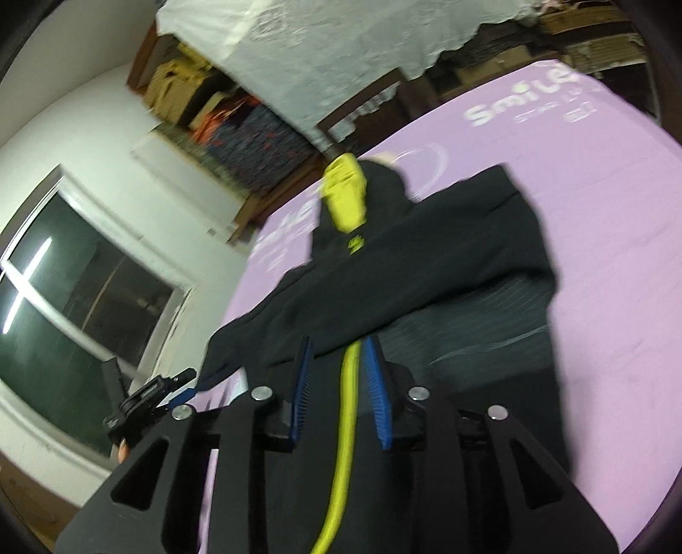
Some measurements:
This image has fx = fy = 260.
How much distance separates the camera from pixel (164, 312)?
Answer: Maybe 114.3 cm.
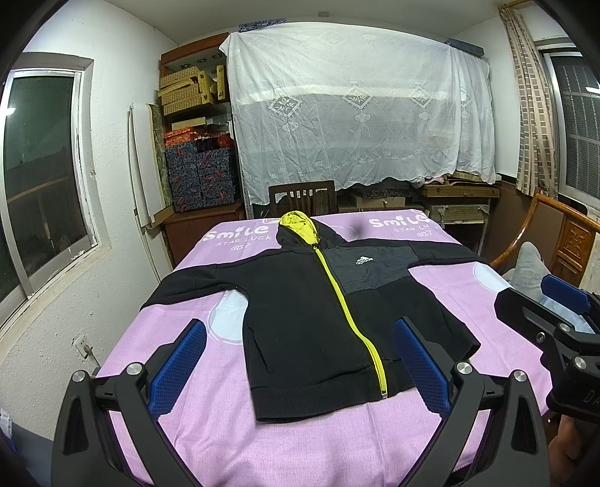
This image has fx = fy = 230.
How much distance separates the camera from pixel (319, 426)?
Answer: Maybe 21.5 cm.
